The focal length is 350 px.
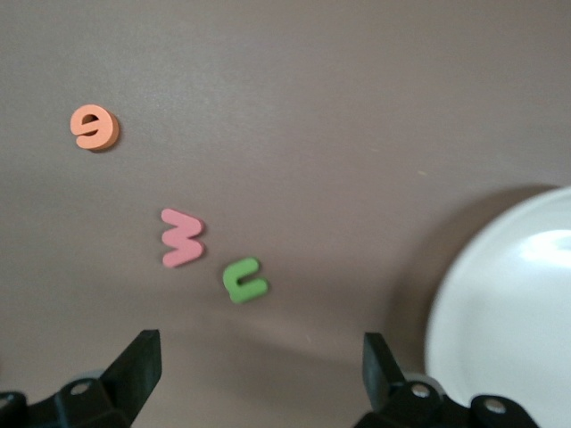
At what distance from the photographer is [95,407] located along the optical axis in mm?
98

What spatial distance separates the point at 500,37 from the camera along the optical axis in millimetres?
215

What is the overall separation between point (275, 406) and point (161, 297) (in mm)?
103

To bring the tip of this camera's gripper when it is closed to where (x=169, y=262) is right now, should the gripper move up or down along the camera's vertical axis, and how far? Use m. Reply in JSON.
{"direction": "up", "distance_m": 0.030}

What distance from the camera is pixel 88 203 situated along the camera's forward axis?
0.710 ft

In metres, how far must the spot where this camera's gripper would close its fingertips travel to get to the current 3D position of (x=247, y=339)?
0.065

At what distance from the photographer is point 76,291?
0.720 feet

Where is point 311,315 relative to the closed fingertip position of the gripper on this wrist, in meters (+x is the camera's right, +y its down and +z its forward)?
(0.026, 0.005, 0.059)

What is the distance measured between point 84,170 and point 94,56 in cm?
7.1

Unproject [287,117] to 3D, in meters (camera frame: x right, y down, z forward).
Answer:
(0.000, -0.061, 0.216)

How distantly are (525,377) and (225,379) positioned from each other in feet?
0.641

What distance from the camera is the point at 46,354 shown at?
0.727 feet

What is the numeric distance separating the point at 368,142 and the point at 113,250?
0.176 metres

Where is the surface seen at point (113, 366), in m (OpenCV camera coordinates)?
(-0.061, 0.053, 0.120)

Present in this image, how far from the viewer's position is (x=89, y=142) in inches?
8.17

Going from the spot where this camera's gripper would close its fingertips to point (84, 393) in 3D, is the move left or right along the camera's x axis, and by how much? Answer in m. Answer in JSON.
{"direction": "left", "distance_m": 0.051}

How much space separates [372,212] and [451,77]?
0.099 metres

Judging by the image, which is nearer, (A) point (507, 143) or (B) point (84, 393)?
(B) point (84, 393)

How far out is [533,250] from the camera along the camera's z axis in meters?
0.214

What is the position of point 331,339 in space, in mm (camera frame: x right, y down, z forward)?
(28, 81, 224)

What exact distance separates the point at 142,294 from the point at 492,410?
196 mm

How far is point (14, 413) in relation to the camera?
3.79 inches

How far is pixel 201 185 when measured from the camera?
21.7cm

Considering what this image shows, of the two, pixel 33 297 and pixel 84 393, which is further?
pixel 33 297

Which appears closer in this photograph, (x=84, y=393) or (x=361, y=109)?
(x=84, y=393)
